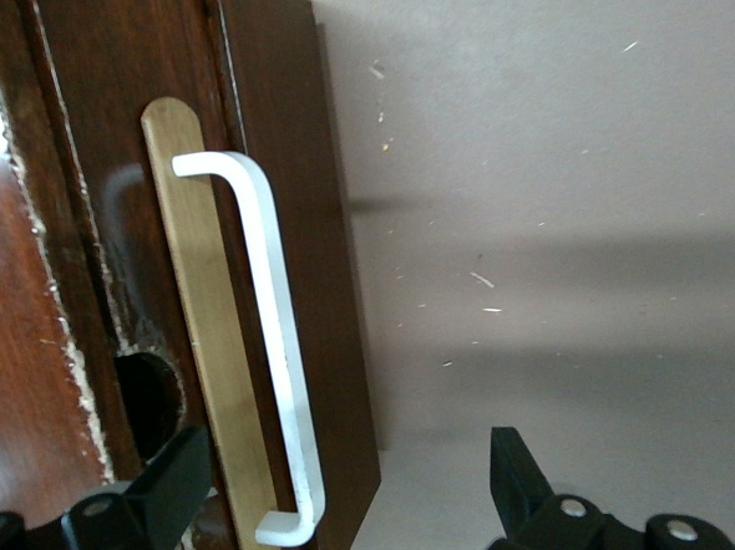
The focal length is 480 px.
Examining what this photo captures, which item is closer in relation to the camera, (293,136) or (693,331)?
(293,136)

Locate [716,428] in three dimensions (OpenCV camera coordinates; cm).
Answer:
(20.7, 9.1, 28.6)

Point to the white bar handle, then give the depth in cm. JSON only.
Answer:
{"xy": [273, 330], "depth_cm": 17.9}

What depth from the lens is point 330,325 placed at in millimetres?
292

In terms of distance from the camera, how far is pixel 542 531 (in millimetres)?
98

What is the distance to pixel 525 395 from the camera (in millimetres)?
319

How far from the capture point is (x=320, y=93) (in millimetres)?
295

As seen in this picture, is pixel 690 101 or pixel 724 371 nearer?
pixel 690 101

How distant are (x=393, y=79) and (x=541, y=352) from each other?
0.194 meters

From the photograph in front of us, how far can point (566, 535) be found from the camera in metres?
0.097

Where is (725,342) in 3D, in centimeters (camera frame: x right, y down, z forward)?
(20.2, 3.8, 27.2)

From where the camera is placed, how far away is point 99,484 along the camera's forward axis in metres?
0.152

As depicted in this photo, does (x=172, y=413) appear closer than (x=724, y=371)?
Yes

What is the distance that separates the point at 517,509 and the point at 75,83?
0.168 m

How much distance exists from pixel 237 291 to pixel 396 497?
0.252 m

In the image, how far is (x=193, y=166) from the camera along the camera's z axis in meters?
0.169

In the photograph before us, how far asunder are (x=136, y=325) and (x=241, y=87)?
113 mm

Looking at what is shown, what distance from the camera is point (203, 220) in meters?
0.183
